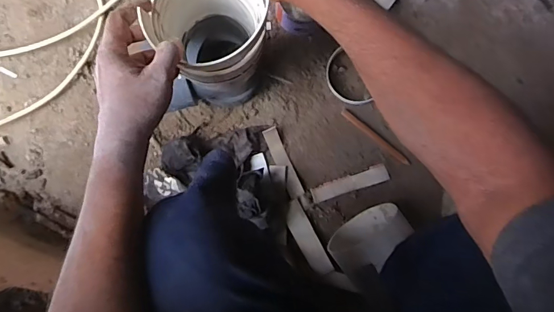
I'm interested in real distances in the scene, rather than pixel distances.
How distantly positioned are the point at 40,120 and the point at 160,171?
0.903 feet

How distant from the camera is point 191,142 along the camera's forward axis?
728 mm

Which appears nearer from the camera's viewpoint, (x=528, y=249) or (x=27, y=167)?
(x=528, y=249)

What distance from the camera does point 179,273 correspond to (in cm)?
34.3

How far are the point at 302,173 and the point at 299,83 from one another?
17.1 cm

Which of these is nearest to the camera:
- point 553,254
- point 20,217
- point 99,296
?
point 553,254

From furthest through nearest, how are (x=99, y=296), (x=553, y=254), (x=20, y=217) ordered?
(x=20, y=217) > (x=99, y=296) > (x=553, y=254)

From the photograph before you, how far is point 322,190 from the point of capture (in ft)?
2.57

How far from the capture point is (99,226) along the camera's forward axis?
346 millimetres

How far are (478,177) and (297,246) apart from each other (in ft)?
1.59

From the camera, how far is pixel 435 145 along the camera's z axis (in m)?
0.34

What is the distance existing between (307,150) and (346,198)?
119mm

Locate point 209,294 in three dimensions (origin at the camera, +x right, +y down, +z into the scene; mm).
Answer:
(-58, 118, 352)

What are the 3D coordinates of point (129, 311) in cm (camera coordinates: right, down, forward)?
(-11.9, 12.6, 33.5)

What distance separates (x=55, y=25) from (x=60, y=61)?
0.07 m

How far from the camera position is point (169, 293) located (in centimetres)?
34.5

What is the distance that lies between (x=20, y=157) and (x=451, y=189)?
30.07 inches

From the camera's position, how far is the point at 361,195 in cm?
78.7

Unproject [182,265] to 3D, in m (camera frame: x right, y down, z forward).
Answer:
(-0.079, 0.090, 0.342)

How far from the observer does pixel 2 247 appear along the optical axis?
677 mm

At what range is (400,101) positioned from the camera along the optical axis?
347 millimetres

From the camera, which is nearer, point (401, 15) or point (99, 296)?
point (99, 296)

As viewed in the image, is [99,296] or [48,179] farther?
[48,179]
